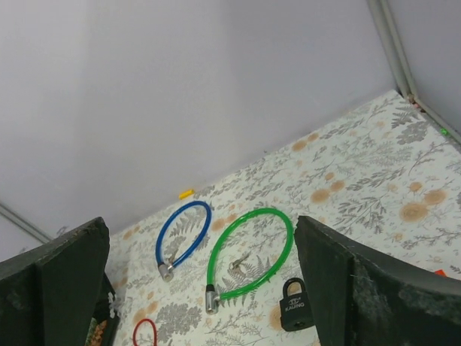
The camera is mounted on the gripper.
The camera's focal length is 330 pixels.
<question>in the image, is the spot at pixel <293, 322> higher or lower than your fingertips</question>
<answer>In the image, the spot at pixel <293, 322> appears lower than the fingertips.</answer>
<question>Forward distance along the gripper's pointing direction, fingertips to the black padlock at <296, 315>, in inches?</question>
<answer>In the pointing direction, the distance still to close between the jaws and the black padlock at <296, 315> is 3.4 inches.</answer>
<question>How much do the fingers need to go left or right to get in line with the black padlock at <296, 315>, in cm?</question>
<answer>The lateral shift required before the jaws line up with the black padlock at <296, 315> is 14.7 centimeters right.</answer>
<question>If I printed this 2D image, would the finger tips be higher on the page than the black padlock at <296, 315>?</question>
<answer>Yes.</answer>
